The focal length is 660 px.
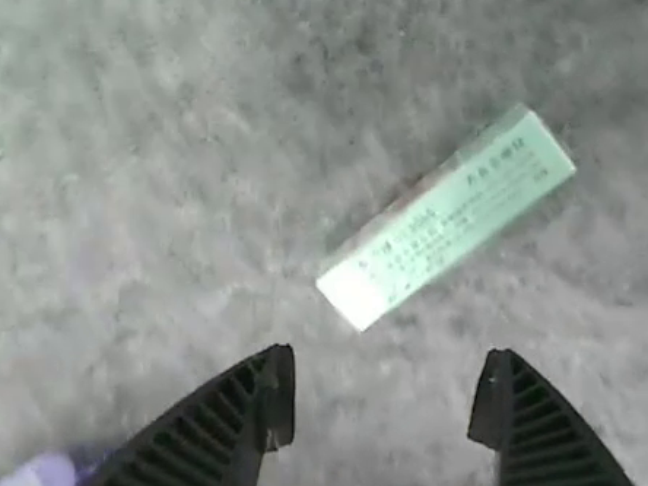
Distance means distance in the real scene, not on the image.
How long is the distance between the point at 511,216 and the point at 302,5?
2.64 inches

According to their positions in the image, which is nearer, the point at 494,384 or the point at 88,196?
the point at 494,384

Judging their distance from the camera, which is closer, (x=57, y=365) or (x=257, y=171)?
(x=257, y=171)

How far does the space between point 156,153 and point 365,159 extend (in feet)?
0.171

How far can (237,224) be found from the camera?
166 mm

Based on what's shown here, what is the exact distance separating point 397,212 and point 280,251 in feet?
0.113

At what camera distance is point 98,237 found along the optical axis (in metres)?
0.174

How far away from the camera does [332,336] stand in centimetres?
16.9

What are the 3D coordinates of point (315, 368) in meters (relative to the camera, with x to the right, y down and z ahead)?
(-0.002, 0.033, 0.171)

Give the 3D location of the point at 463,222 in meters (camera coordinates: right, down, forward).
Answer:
(0.030, -0.004, 0.142)

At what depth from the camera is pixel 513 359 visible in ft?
0.410

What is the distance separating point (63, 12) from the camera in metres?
0.162

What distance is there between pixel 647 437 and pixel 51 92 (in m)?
0.170

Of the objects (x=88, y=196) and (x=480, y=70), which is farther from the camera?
(x=88, y=196)

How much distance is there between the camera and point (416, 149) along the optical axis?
0.507ft

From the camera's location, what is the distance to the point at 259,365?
0.379 feet

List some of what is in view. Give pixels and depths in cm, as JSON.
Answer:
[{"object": "eraser", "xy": [447, 218], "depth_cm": 14.2}]

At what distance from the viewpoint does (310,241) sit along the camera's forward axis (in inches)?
6.46
